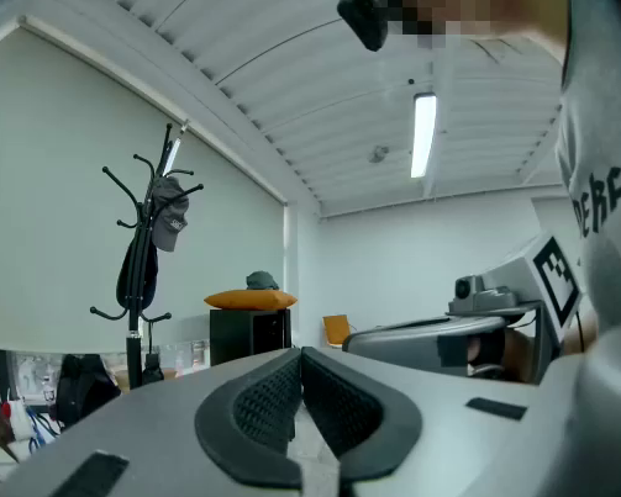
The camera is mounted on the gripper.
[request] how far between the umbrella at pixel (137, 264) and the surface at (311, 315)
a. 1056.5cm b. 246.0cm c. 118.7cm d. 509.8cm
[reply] b.
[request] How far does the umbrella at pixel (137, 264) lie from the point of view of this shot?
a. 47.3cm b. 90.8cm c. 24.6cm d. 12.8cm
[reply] a.
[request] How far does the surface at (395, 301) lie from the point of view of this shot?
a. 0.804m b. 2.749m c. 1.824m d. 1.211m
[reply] b.
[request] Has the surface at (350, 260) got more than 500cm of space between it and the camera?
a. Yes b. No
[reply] b.
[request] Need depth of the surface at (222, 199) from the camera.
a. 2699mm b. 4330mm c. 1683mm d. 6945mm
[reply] c.
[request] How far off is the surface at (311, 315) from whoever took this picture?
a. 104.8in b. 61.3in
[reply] a.
